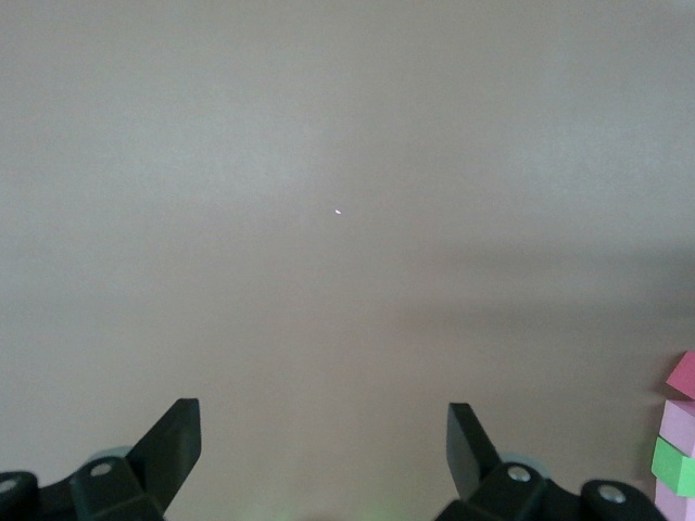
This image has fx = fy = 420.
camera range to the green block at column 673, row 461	63.1 cm
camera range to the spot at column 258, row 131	60.0 cm
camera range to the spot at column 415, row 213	61.2 cm
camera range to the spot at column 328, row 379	65.5 cm
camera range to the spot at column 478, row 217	61.0 cm
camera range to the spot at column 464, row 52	57.6 cm
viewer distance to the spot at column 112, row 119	60.3 cm
